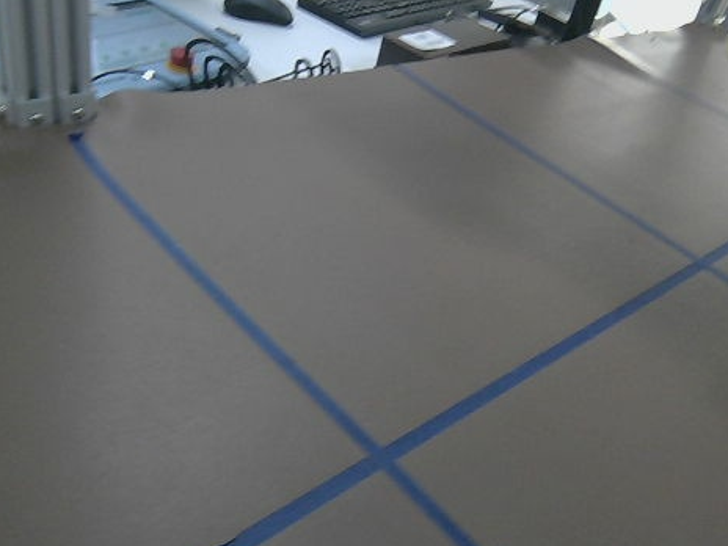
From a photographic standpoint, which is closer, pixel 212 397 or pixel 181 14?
pixel 212 397

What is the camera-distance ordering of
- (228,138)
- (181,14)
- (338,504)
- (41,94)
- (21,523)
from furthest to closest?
(181,14)
(228,138)
(41,94)
(338,504)
(21,523)

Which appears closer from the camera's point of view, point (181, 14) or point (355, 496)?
point (355, 496)

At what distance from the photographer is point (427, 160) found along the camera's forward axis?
2.218 ft

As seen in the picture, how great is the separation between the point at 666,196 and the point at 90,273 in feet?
1.81

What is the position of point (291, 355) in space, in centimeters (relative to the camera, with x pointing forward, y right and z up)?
(43.9, -4.4, -5.0)

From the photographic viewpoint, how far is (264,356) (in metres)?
0.43

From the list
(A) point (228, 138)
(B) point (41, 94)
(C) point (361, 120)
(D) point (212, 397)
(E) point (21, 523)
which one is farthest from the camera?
(C) point (361, 120)

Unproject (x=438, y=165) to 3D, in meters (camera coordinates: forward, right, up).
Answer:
(0.673, 0.068, 0.099)

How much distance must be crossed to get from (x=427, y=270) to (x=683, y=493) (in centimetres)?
22.3

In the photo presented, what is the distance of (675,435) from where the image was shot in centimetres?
46.2

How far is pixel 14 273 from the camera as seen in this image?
0.44 m

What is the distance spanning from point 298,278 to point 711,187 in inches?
19.90

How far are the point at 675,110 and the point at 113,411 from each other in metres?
0.81

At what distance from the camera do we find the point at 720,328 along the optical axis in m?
0.57

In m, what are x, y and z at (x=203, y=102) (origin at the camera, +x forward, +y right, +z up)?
(0.663, -0.146, 0.154)

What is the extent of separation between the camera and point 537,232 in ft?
2.03

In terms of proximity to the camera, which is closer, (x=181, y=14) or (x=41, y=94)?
(x=41, y=94)

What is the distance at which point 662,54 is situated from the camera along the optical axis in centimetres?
110.6

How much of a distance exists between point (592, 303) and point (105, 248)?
1.160 feet

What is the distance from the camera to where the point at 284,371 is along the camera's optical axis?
42.7 cm

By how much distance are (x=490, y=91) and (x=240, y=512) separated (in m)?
0.62

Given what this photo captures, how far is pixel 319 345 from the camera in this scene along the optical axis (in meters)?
0.45
